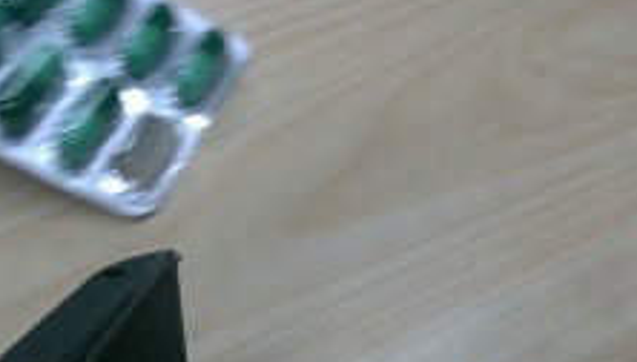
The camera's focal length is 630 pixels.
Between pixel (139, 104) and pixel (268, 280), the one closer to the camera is pixel (268, 280).
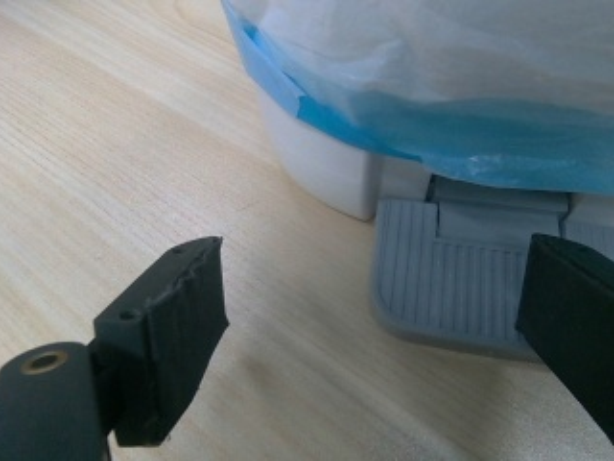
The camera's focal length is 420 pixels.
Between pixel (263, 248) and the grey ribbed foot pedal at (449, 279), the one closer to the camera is the grey ribbed foot pedal at (449, 279).
